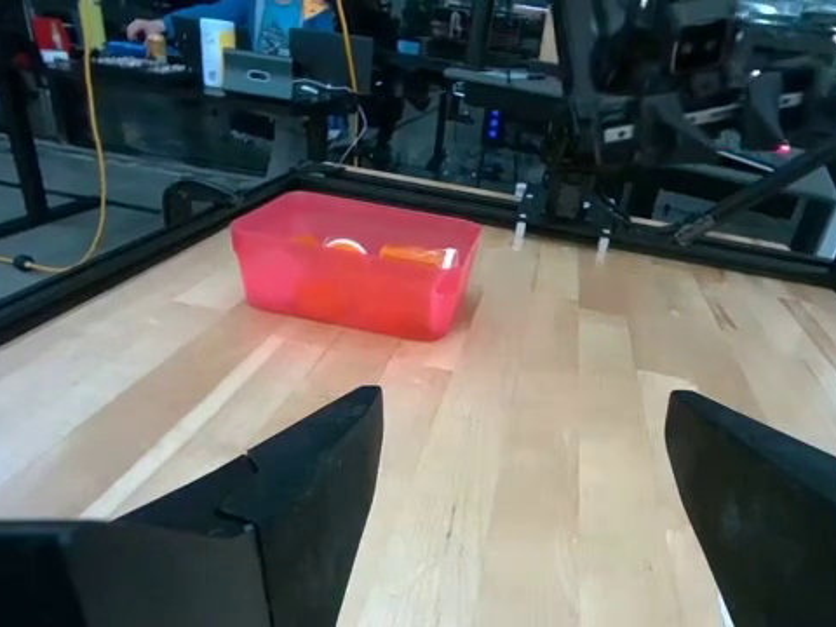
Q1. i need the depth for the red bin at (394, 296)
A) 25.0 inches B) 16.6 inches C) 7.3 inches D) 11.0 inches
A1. B

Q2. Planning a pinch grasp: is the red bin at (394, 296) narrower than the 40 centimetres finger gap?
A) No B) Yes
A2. B

